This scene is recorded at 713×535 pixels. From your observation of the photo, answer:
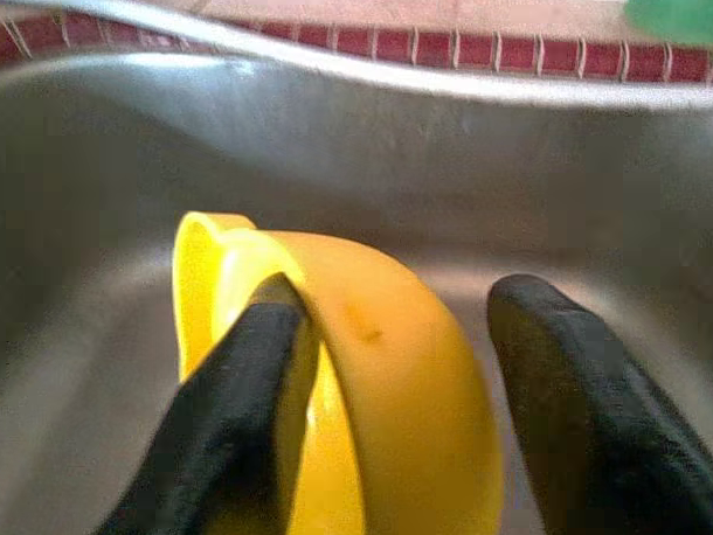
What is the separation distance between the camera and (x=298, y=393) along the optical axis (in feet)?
0.245

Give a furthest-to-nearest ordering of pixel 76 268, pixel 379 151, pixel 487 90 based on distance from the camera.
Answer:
1. pixel 76 268
2. pixel 379 151
3. pixel 487 90

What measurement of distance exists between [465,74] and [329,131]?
2.77 inches

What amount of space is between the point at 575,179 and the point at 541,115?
44 millimetres

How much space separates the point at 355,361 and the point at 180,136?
198 millimetres

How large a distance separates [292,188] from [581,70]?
0.155 m

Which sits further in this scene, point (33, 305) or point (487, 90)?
point (33, 305)

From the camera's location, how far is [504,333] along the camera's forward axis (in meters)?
0.089

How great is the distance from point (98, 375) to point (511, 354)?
257 mm

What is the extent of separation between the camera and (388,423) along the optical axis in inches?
3.11

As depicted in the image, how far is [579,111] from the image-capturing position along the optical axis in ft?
0.688

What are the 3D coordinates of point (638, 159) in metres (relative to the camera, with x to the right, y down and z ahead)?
(0.138, -0.053, 0.222)

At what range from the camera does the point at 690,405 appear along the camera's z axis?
0.262 metres

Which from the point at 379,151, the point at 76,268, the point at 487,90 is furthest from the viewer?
the point at 76,268

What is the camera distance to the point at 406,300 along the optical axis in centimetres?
10.0

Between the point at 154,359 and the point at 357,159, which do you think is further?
the point at 154,359

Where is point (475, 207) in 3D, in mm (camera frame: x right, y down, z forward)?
(66, -34, 256)

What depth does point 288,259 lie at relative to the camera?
98mm

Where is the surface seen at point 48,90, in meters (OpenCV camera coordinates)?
(-0.144, -0.083, 0.214)

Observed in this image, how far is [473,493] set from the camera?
86mm

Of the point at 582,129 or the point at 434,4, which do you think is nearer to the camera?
the point at 582,129

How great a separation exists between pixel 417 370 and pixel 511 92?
16.6cm

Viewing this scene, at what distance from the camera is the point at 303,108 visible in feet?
0.729
